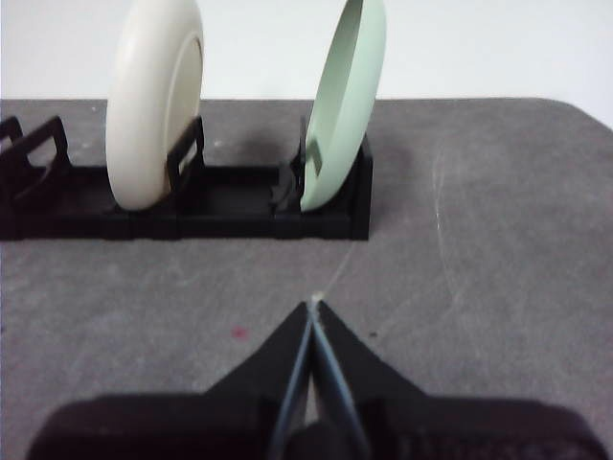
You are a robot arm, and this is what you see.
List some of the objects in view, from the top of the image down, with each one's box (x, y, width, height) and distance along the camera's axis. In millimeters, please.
white plate: [106, 0, 98, 210]; 299 mm
white plate: [301, 0, 85, 212]; 285 mm
black dish rack: [0, 117, 373, 124]; 430 mm

